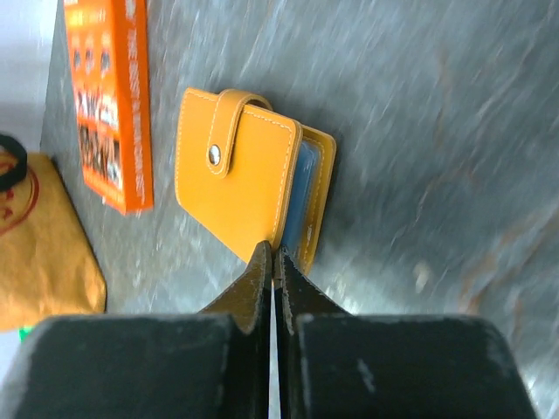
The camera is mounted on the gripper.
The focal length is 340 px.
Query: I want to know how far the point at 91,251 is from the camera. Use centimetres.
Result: 44.2 cm.
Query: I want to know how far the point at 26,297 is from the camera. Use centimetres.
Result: 39.6 cm.
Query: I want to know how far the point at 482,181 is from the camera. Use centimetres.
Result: 10.7 cm.
